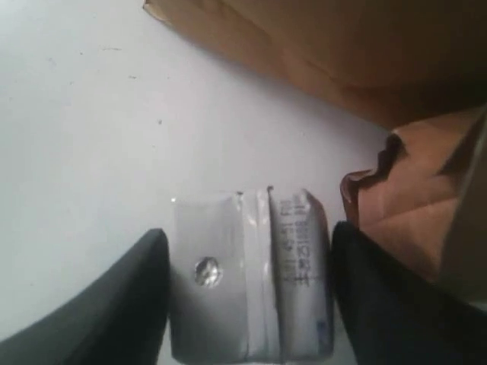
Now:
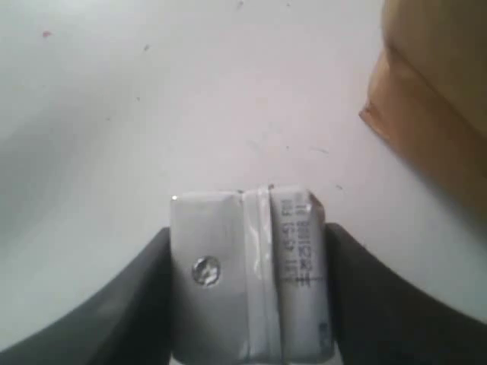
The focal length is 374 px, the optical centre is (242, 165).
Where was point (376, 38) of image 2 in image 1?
out of view
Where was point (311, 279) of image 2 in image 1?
moved
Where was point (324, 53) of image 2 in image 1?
out of view
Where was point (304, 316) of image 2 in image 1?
moved
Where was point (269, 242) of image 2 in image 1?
moved
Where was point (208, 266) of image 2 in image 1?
moved
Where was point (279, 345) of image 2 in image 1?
moved
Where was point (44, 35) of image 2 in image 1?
out of view
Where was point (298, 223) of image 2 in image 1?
moved
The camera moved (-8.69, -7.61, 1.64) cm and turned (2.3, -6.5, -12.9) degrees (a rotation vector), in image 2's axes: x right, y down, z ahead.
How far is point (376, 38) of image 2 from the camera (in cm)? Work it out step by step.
In image 1: out of view, so can't triangulate
Depth by eye ≈ 26.0 cm
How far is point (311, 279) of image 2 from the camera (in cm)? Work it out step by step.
In image 1: it moved, so can't triangulate
Depth by eye ≈ 9.7 cm
